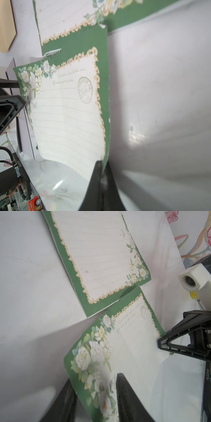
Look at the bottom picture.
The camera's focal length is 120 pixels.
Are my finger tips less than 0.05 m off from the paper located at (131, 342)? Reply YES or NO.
NO

